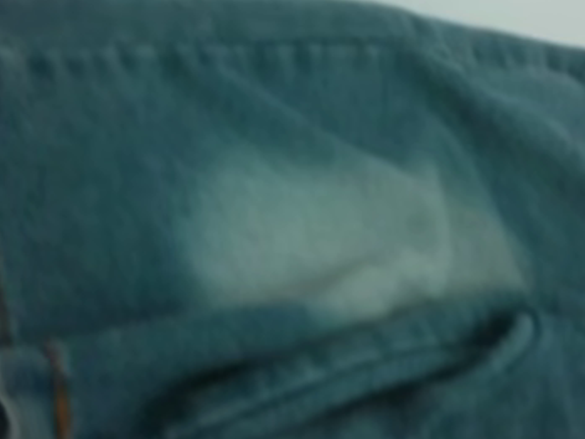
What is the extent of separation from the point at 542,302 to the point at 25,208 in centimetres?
19.7

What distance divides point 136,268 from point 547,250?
203 mm

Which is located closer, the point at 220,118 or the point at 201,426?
the point at 201,426

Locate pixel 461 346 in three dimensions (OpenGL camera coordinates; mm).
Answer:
(55, -41, -336)

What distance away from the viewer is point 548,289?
404 millimetres

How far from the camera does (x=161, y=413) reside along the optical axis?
259mm

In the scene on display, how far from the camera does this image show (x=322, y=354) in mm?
297

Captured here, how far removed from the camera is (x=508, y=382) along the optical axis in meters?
0.333

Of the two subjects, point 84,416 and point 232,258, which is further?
point 232,258

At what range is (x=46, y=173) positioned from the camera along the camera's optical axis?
11.56 inches

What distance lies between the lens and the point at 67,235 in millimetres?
287

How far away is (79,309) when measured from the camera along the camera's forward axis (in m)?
0.276

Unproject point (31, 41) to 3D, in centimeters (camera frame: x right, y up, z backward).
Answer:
(-8.0, 5.5, -31.3)

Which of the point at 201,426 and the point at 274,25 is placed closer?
the point at 201,426

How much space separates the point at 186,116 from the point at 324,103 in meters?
0.070

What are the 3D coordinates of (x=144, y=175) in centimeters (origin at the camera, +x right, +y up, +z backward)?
(-4.6, 1.4, -31.7)

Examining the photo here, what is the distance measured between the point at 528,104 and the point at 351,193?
130 mm

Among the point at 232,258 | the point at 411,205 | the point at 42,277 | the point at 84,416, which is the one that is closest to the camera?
the point at 84,416

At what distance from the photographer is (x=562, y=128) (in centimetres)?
46.6

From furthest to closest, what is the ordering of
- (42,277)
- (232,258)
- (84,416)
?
(232,258)
(42,277)
(84,416)

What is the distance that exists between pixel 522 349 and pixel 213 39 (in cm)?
15.2

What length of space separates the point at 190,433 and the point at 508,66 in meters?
0.286

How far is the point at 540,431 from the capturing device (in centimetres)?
34.5
